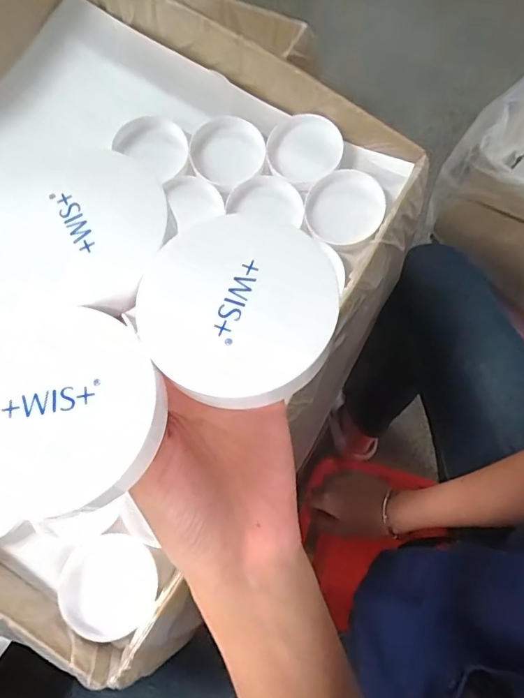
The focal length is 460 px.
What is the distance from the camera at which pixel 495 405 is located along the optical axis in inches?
20.33

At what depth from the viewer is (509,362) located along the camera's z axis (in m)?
0.54

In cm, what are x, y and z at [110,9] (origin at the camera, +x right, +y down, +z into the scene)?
(-16.9, -38.0, 51.7)

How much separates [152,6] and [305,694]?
2.000ft

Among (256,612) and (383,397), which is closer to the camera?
(256,612)

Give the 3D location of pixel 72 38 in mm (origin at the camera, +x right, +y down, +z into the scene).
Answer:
(-215, -352, 524)

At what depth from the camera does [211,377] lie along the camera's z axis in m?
0.17

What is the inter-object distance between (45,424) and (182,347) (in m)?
0.06

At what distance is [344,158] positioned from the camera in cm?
47.0

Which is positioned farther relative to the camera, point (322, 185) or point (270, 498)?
point (322, 185)

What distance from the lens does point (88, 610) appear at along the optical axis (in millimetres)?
382

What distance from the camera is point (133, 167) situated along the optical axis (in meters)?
0.20

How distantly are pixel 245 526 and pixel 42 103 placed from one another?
1.639ft

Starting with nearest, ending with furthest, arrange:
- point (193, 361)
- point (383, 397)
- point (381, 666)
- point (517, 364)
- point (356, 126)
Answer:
point (193, 361) → point (381, 666) → point (356, 126) → point (517, 364) → point (383, 397)

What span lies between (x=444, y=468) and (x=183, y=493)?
46.5 cm

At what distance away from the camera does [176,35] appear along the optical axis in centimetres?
50.8

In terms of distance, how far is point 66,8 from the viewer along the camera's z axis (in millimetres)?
522

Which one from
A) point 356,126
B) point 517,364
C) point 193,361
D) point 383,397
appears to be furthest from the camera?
point 383,397

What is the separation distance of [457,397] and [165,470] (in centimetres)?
46.0

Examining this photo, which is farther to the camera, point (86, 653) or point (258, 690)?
point (86, 653)

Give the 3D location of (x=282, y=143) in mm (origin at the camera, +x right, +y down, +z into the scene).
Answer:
(21, -214, 480)

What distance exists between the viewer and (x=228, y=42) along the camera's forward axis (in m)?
0.47

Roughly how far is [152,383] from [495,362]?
483 mm
